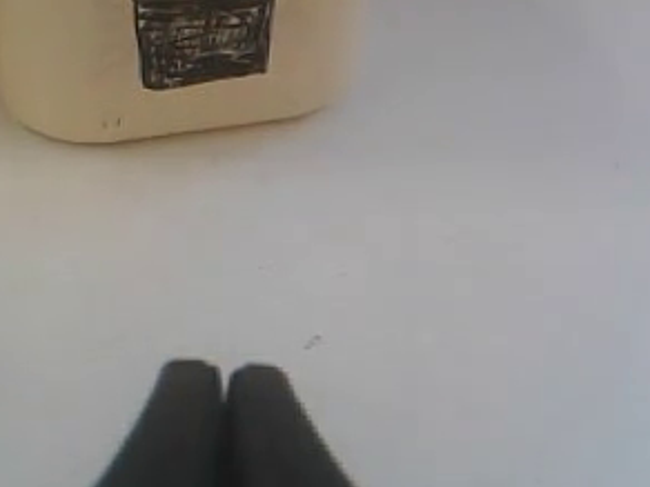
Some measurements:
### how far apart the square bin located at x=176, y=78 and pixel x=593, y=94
My estimate is 18.7 cm.

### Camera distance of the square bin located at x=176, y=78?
I'd say 43.0 cm.

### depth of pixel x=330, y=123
It's roughly 46.7 cm from the lens.

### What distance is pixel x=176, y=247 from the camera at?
The camera is 40.1 cm from pixel x=176, y=247.

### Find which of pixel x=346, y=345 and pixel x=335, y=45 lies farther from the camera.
Pixel x=335, y=45 is the farther one.

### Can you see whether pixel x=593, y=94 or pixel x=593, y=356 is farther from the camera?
Pixel x=593, y=94 is more distant.

